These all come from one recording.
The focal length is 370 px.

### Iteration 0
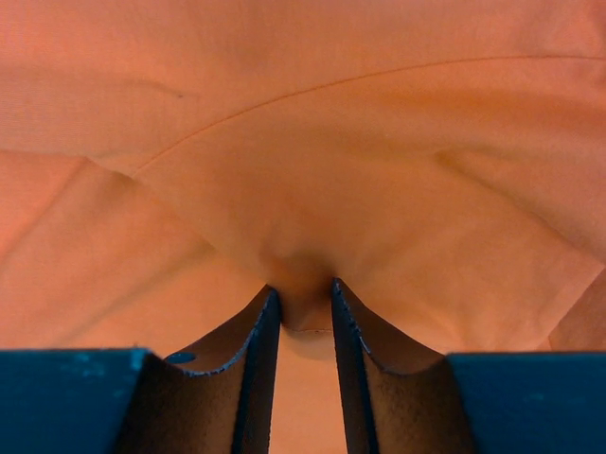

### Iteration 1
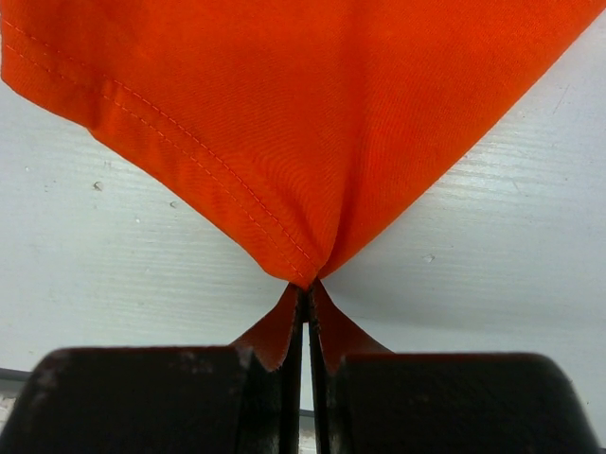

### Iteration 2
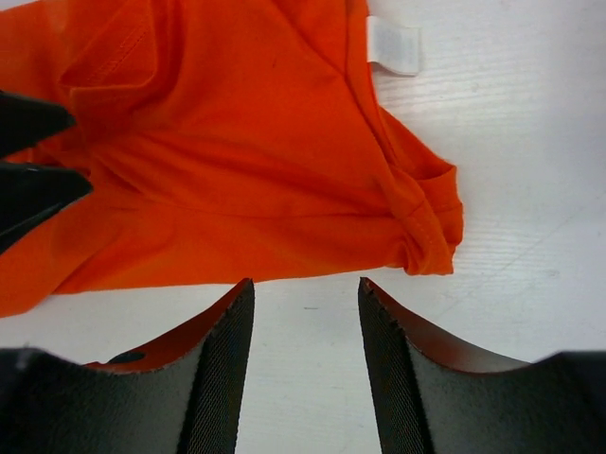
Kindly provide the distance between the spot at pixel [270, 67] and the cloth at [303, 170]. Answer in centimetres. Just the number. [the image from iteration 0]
3.4
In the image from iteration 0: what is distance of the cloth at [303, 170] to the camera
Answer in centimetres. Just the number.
12.7
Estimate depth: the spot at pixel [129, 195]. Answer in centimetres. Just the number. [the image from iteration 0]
14.1
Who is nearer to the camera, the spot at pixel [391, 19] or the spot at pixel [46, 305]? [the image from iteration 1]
spot at pixel [391, 19]
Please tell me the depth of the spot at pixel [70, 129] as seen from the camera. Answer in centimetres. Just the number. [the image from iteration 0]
12.0
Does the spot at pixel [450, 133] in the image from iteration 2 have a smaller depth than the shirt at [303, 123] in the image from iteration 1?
No
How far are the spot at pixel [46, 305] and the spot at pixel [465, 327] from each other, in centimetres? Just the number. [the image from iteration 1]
19.6
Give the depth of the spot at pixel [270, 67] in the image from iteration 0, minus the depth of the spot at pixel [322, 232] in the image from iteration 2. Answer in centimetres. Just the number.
-11.7
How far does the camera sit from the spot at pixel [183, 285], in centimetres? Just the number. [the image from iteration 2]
26.7
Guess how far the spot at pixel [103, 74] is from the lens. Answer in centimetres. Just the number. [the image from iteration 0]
11.5
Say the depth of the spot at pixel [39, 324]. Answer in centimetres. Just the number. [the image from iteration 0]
16.2
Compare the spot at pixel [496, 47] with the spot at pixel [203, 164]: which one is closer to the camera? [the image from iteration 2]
spot at pixel [496, 47]
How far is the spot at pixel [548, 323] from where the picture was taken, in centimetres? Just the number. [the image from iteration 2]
23.1
